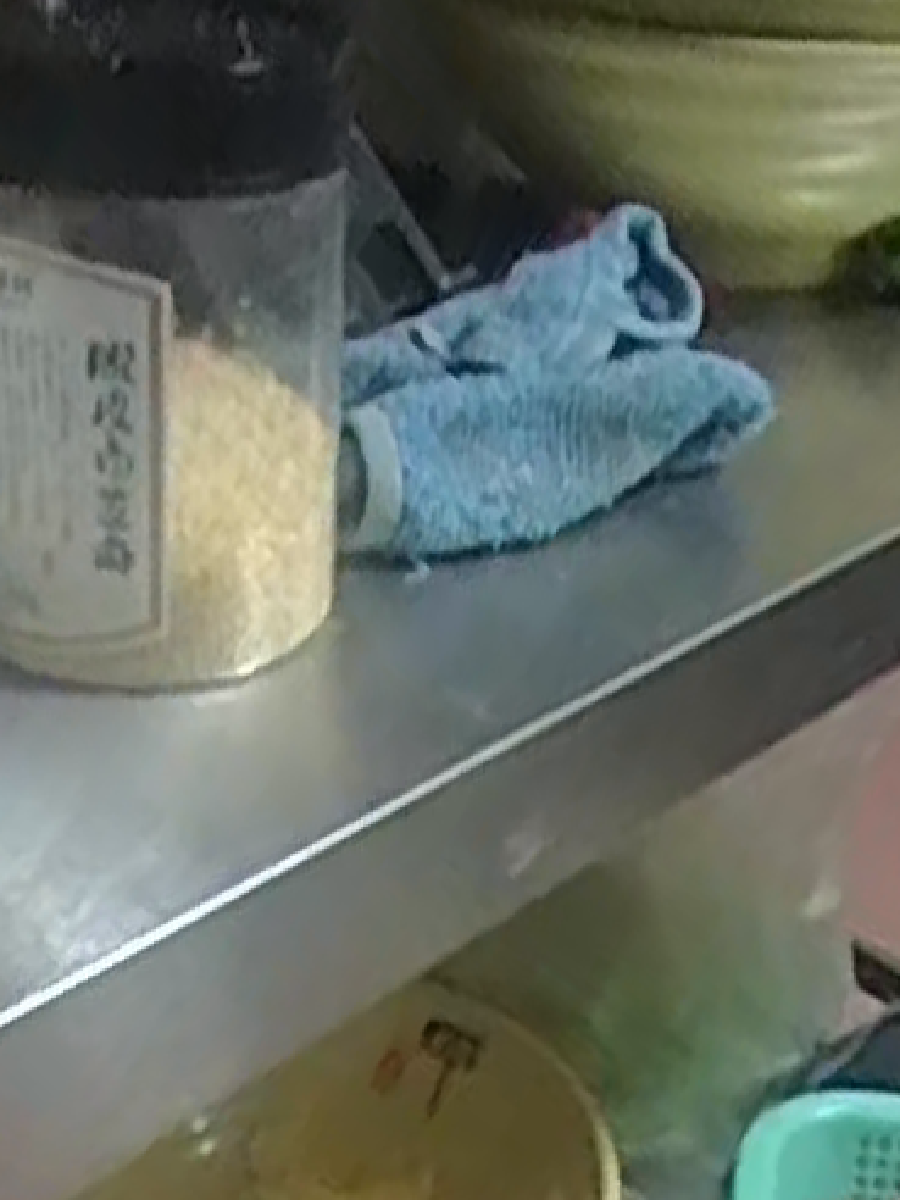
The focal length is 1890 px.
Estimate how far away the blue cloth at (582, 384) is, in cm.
38.8
